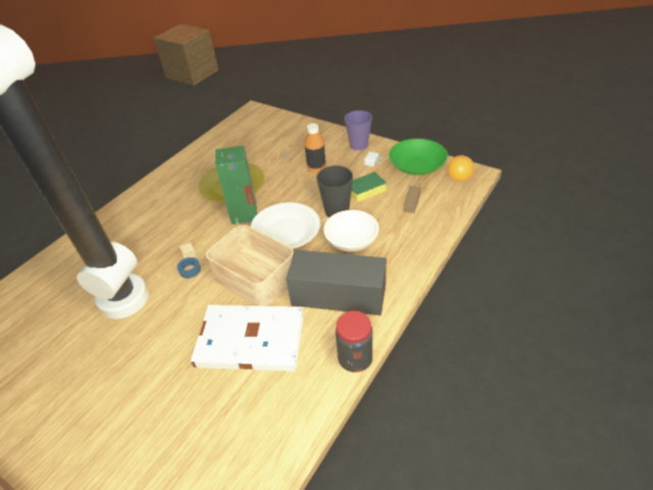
From this vantage point, how far off is the cup located at (358, 132) in m?
1.45 metres

Out of the point at (302, 315) and the plate located at (288, 224), which is closer in?
the point at (302, 315)

Quick one: depth of the box located at (337, 282) in m?
1.01 metres

Find the distance between the sponge located at (367, 186) and the camera. In m, please.
1.33 metres

Tell me: the point at (174, 263) or the point at (651, 242), which is nearer the camera?
the point at (174, 263)

What depth would a depth sensor at the camera report for the point at (295, 227) in m?
1.27 metres

Is the point at (291, 176) or the point at (250, 336) the nearer one?
the point at (250, 336)

The sponge located at (367, 186) is how far from the box located at (337, 282) in m?
0.40 metres

